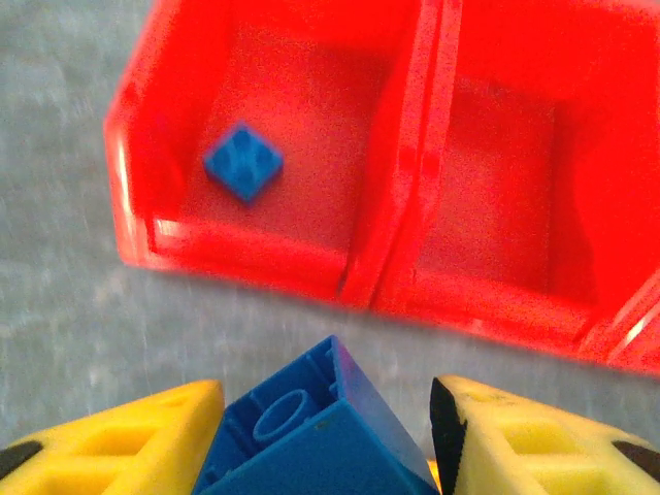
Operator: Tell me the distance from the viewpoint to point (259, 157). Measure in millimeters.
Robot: Its depth is about 219 millimeters.
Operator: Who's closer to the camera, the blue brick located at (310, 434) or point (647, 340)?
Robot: I'd say the blue brick located at (310, 434).
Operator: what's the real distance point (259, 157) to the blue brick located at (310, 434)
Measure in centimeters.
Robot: Approximately 17 centimeters.
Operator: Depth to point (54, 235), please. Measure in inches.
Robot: Depth: 8 inches.
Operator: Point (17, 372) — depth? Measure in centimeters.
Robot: Around 20 centimeters.
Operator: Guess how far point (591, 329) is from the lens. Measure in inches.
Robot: About 8 inches.
